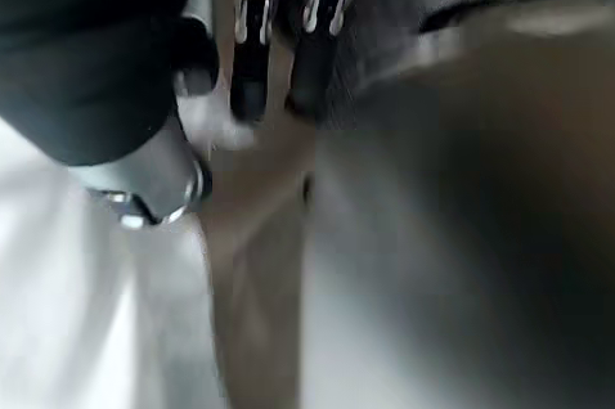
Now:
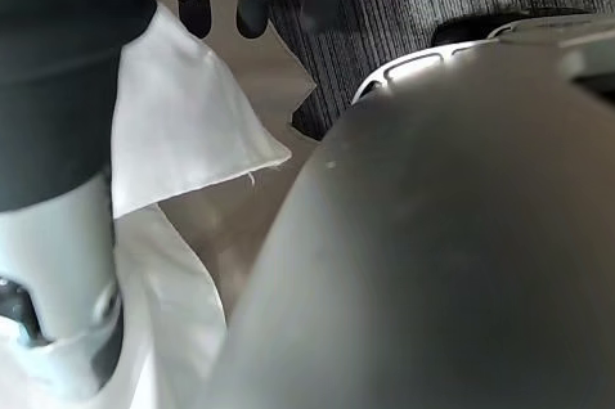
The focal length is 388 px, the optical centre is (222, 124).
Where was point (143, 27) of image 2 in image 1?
on the gripper
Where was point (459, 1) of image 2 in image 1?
out of view
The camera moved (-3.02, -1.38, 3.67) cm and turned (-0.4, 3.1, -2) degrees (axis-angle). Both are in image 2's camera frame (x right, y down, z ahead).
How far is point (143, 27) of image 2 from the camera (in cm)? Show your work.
Match in image 1: it moves with the camera, so can't triangulate
Depth ≈ 6.0 cm
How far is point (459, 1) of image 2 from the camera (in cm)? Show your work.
Match in image 1: out of view, so can't triangulate
Depth ≈ 58.8 cm
